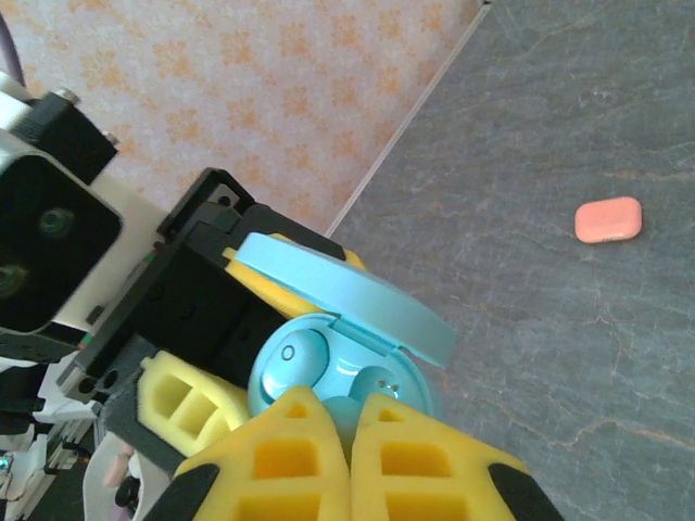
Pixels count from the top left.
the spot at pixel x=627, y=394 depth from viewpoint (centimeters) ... 37
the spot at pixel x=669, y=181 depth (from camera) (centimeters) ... 42
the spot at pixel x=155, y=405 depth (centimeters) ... 12
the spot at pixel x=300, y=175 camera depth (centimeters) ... 78
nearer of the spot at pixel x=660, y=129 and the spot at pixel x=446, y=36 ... spot at pixel x=660, y=129
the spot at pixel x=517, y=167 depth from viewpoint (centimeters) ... 55
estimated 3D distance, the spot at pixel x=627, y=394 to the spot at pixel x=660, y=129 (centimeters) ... 28
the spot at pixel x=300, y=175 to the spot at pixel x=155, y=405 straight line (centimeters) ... 69
